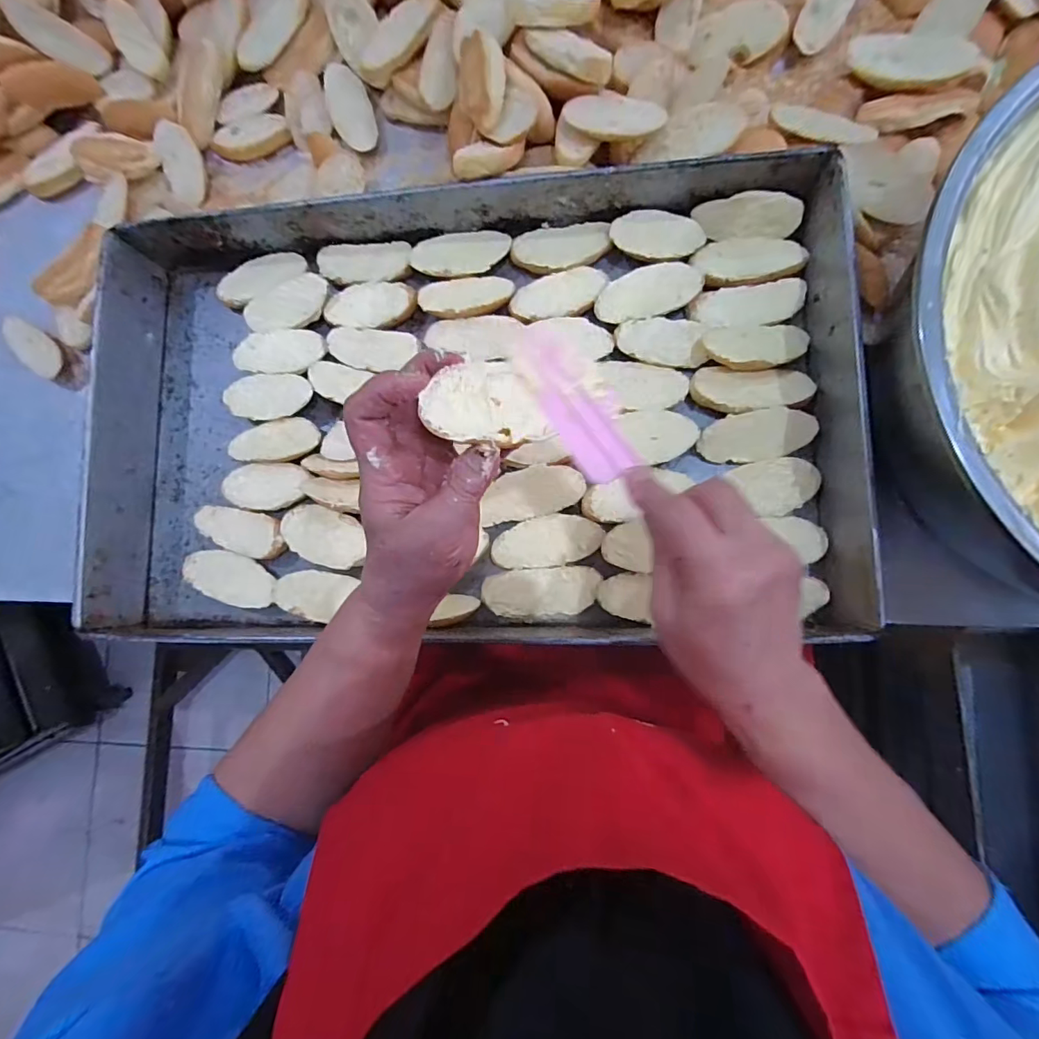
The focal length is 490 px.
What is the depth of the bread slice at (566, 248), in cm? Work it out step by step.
Endpoints: (510, 255), (610, 241)
Actual size ≈ 8.9 cm
Size in the image = √((610 − 510)² + (255 − 241)²) = 101 px
Distance from the camera = focal length × actual size ÷ size in the image = 490 × 8.9 ÷ 101 = 43.2 cm
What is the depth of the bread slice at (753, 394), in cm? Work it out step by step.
Endpoints: (689, 389), (815, 393)
Actual size ≈ 10.2 cm
Size in the image = √((815 − 689)² + (393 − 389)²) = 126 px
Distance from the camera = focal length × actual size ÷ size in the image = 490 × 10.2 ÷ 126 = 39.7 cm
